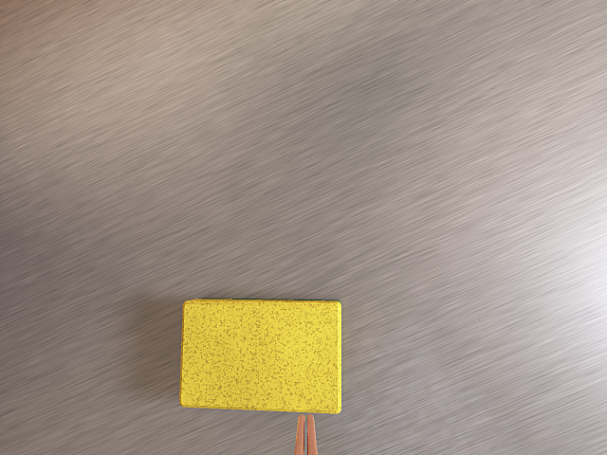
How far is the sponge laterally from where the fingertips are?
Answer: left by 2.5 centimeters
Tell me how to nudge the arm so it's aiming right at the point at (505, 229).
Answer: right by 12.1 centimeters, then up by 3.2 centimeters
How far is the sponge from where the picture was taken?
Answer: around 22.5 centimeters
If the end effector travels 6 centimeters straight along where it's pointed, does it stop short of the point at (101, 296)? (Y/N)
Answer: Y
